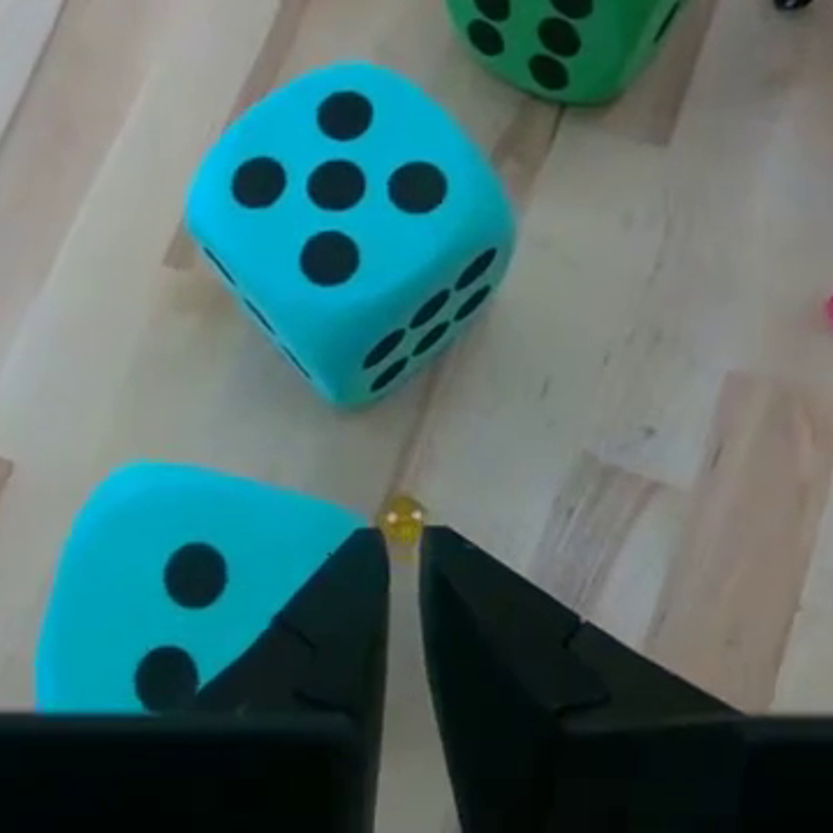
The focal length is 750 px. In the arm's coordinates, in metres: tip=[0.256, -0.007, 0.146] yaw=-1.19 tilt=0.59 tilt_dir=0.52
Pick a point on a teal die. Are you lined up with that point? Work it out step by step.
Teal die: at (170, 607)
Going straight down, the gripper lands at: (412, 580)
Error right in the picture ≈ -0.063 m
Error up in the picture ≈ -0.008 m
Picture right, in the arm's axes = (cos(yaw), sin(yaw)) = (cos(-1.19), sin(-1.19)) = (0.372, -0.928)
Picture up, in the arm's axes = (-sin(yaw), cos(yaw)) = (0.928, 0.372)
Move = error right * picture right + error up * picture up = -0.063 * (0.372, -0.928) + (-0.008) * (0.928, 0.372) = (-0.031, 0.055) m
Goal = tip + move = (0.256, -0.007) + (-0.031, 0.055) = (0.225, 0.048) m
Length of the move = sqrt((-0.031)^2 + 0.055^2) = 0.063 m
Lined up (within 0.02 m)? 0.063 >= 0.02, so no
